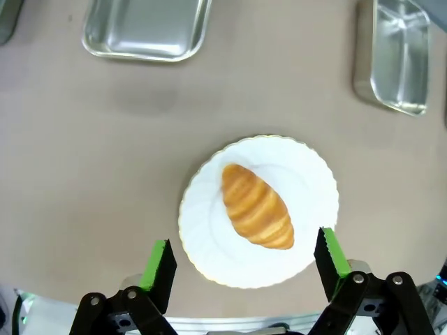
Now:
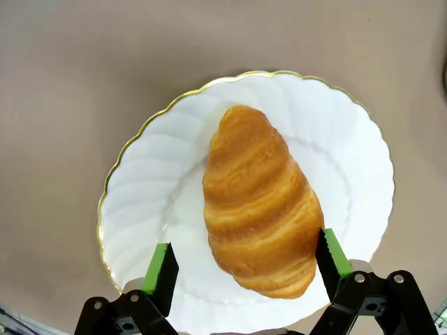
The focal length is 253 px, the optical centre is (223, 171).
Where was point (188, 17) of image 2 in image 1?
[193, 127]
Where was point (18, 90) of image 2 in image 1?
[119, 179]
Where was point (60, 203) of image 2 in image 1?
[155, 228]
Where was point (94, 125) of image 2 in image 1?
[166, 186]
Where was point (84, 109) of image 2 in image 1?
[159, 180]
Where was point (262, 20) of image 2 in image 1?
[226, 116]
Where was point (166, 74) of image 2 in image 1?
[192, 155]
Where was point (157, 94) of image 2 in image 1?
[191, 165]
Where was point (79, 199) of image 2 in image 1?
[166, 223]
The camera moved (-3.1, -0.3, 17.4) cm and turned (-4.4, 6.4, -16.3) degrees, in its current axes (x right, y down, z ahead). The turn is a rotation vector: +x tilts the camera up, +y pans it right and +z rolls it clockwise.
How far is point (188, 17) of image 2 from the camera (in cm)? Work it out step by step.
Match in image 1: (193, 127)
Lens distortion: too large to triangulate
Estimated depth ≈ 12.4 cm
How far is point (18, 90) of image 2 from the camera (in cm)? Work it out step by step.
Match in image 1: (119, 179)
Lens distortion: too large to triangulate
Estimated depth ≈ 11.8 cm
